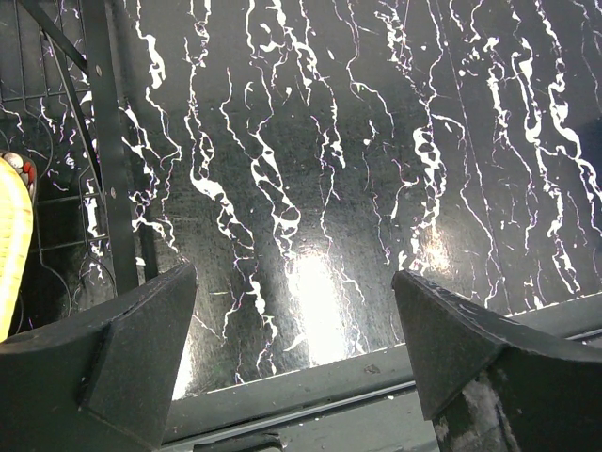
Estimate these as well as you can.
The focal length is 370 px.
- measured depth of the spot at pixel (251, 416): 0.32 m
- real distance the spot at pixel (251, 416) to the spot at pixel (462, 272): 0.24 m
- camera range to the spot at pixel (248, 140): 0.34 m
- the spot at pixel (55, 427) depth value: 0.06 m
